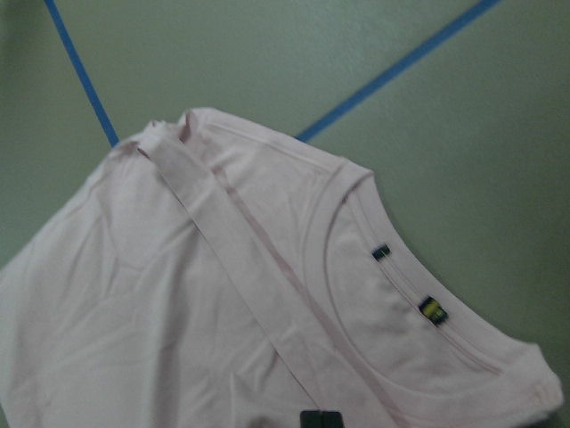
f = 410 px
which is nearer, the spot at (19, 178) or the spot at (194, 393) -> the spot at (194, 393)
Say the depth of the spot at (426, 332). A rough figure will do. -> ~273 millimetres
closest to cam between the spot at (393, 93) and the spot at (3, 75)? -> the spot at (393, 93)
Work out how far the spot at (497, 165) is from the camera's viewpoint. A rough figure will do. -> ~285 millimetres
From the camera's point of view, is the spot at (56, 43) more than 940 millimetres away? Return a boolean. -> false
